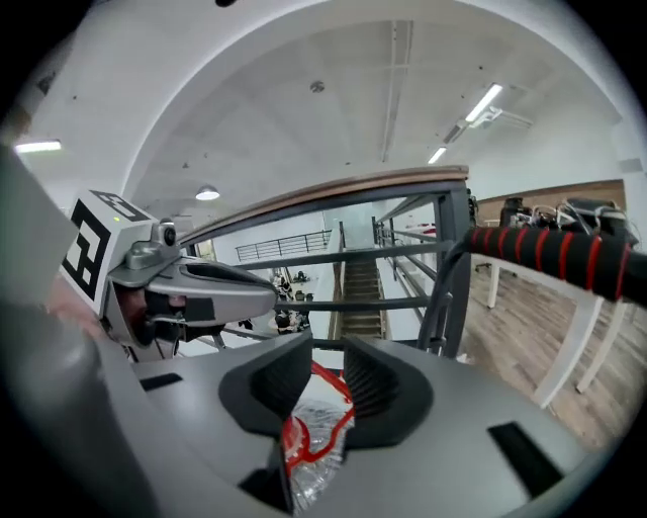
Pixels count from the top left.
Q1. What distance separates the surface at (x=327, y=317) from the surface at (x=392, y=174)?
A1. approx. 3.33 m

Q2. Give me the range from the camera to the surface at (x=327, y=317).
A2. approx. 3.33 m

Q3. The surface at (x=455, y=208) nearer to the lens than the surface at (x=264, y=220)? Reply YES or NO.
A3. YES

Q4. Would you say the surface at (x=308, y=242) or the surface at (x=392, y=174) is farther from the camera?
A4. the surface at (x=308, y=242)

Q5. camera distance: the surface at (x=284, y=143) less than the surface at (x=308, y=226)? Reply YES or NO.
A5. YES

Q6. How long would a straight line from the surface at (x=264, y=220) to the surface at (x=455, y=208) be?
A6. approx. 0.63 m

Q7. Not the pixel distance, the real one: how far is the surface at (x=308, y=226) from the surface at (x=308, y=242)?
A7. approx. 0.82 m

